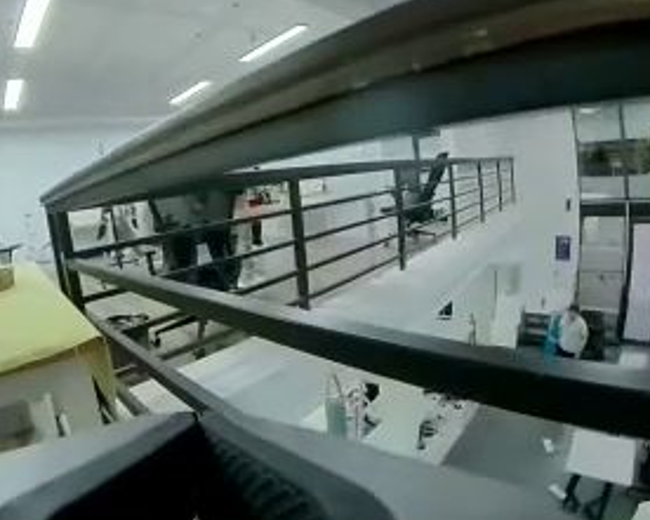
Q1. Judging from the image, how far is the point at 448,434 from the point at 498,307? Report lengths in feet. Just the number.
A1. 8.6

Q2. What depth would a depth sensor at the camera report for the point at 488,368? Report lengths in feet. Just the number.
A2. 0.8

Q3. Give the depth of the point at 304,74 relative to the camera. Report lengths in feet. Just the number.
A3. 0.8

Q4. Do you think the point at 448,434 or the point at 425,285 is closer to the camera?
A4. point at 425,285

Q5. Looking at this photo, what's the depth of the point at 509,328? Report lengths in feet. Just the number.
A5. 19.5

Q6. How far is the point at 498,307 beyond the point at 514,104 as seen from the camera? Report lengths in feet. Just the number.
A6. 19.0

